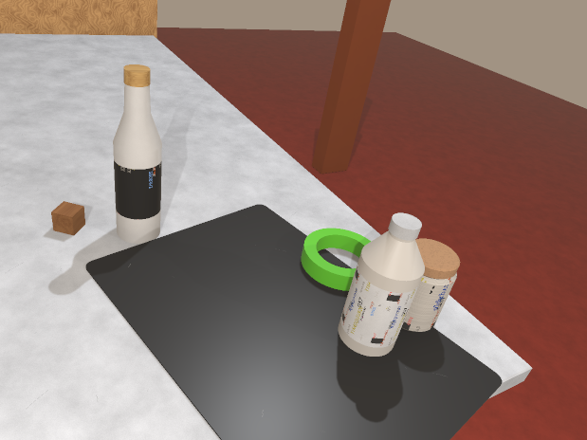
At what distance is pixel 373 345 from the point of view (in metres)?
0.539

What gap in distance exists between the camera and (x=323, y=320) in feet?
1.911

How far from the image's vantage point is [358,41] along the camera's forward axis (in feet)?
7.277

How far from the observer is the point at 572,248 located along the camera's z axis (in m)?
2.347

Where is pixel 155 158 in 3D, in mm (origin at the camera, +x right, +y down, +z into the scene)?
(-173, -77, 592)

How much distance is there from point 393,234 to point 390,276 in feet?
0.137

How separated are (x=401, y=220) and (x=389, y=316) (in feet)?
0.343

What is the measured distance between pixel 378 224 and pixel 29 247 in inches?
70.67

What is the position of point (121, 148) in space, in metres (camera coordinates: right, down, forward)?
(-0.208, -0.087, 0.571)

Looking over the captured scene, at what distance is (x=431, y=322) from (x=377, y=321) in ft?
0.328

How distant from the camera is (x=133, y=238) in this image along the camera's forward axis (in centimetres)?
64.0

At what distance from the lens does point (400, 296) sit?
500 mm

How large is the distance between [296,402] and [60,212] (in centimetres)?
39.5

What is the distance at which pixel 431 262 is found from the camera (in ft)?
1.798

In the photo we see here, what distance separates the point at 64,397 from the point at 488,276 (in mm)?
1901

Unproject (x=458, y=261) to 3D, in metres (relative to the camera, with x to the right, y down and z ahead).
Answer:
(0.186, 0.047, 0.559)

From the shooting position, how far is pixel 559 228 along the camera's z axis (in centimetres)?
250.1

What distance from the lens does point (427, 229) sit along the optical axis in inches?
89.36
